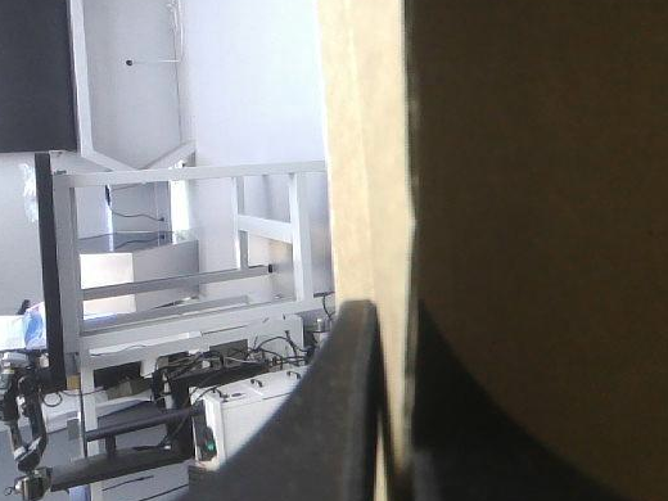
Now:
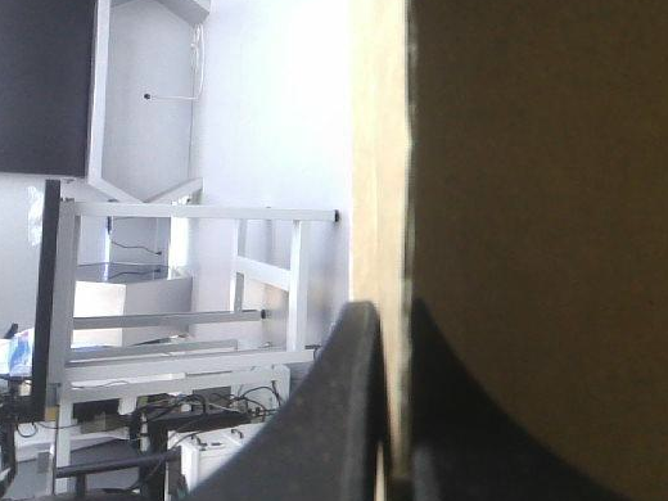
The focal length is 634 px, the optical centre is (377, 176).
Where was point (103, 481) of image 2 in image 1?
[132, 439]
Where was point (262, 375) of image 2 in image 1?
[276, 326]
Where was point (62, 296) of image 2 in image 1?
[67, 269]
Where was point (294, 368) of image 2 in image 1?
[305, 316]
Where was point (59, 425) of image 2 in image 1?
[83, 392]
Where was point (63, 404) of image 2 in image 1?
[84, 371]
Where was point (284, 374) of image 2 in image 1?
[296, 323]
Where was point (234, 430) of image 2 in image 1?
[253, 380]
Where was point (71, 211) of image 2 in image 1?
[64, 184]
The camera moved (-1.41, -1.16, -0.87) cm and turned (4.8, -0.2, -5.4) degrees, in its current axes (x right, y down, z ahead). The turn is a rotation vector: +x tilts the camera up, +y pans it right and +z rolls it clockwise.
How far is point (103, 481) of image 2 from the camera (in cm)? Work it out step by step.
In image 1: (132, 439)
Lens distortion: small
Corrected for the turn = (132, 439) rotated by (-4.8, 0.2, 5.4) degrees = (98, 478)
Disparity in x = 98 - 103 = -5 px, too small to triangulate
Depth by eye ≈ 247.3 cm
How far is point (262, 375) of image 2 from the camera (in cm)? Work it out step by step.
In image 1: (276, 326)
Lens distortion: small
Corrected for the turn = (276, 326) rotated by (-4.8, 0.2, 5.4) degrees = (259, 373)
Disparity in x = 259 - 262 = -3 px, too small to triangulate
Depth by eye ≈ 303.7 cm
